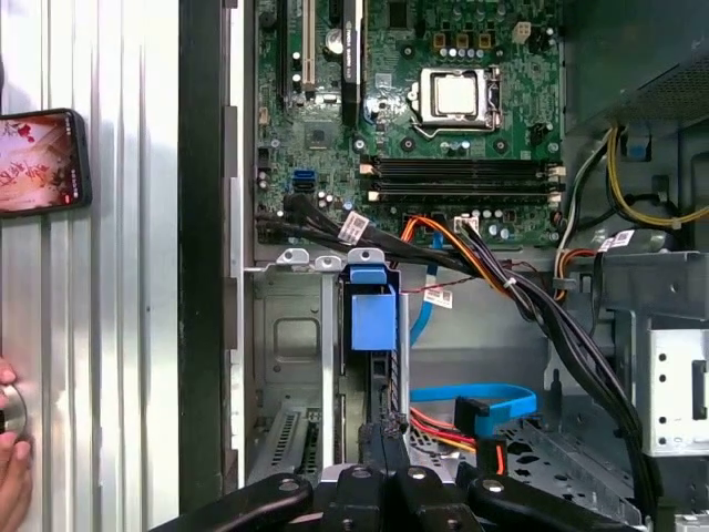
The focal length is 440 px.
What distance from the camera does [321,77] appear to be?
0.345 meters

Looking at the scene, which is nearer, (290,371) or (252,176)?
(252,176)

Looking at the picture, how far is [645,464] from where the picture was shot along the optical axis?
22.8 centimetres

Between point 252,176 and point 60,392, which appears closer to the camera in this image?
point 252,176

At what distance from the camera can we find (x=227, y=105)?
192mm

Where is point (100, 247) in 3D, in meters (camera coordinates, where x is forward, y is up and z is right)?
(0.356, 0.020, -0.207)

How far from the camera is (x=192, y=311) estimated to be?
18.6cm

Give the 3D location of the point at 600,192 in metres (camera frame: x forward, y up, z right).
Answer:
(0.362, 0.066, 0.206)

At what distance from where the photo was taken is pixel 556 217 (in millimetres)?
340

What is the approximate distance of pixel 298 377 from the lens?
35.7 cm

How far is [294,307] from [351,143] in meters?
0.139

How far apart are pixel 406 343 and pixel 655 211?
28.3 centimetres

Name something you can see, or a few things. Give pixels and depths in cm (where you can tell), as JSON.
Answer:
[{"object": "phone", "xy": [39, 161], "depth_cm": 34.1}, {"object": "slatted table", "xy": [121, 333], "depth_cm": 35.7}, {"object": "motherboard", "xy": [443, 133], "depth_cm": 34.8}, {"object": "blue data cable", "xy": [464, 394]}]

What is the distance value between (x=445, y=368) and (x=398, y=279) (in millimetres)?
176

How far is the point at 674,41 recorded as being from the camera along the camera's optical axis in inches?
9.62

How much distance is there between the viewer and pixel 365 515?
9.2 cm

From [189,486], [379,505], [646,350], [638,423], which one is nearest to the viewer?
[379,505]

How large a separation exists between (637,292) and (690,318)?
0.042 m
